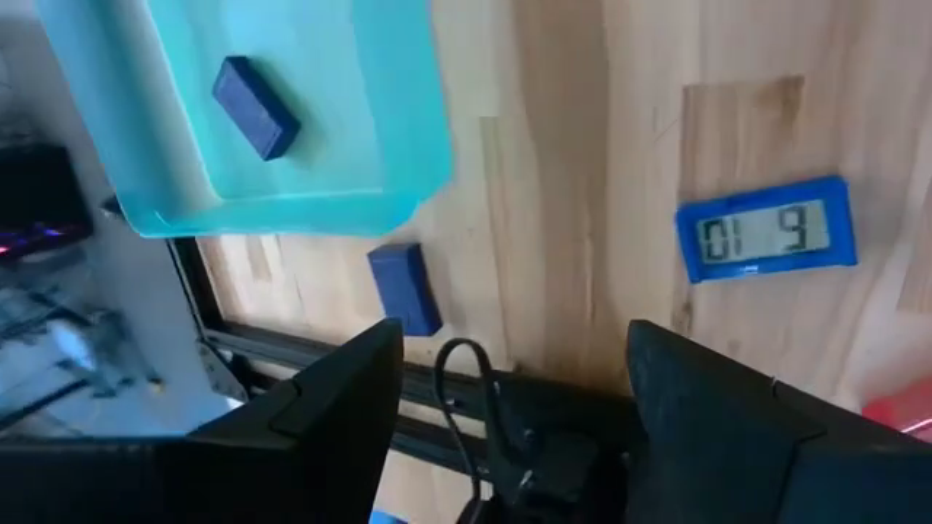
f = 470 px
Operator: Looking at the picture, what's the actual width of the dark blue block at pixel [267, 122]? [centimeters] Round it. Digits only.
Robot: 4
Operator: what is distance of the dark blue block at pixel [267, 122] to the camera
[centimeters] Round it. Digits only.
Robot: 31
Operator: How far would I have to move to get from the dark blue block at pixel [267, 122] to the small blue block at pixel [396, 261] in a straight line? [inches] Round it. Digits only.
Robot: 5
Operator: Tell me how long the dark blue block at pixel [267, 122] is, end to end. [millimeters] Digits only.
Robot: 65
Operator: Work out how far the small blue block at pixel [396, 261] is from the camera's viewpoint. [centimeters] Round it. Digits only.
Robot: 31
